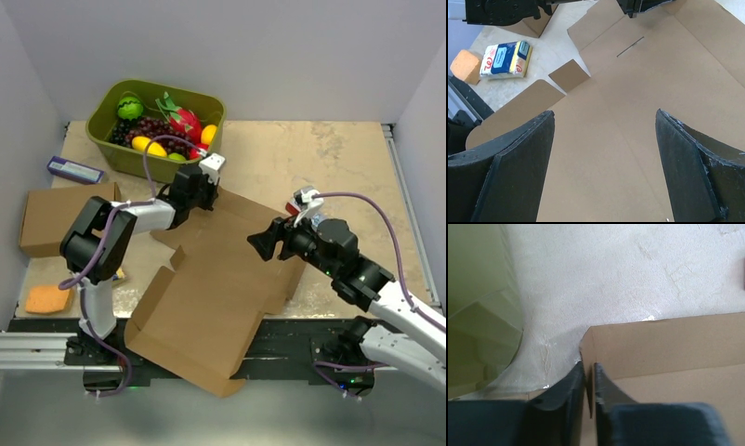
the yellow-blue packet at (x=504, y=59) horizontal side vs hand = Left.
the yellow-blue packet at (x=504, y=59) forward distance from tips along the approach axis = 29.3 cm.
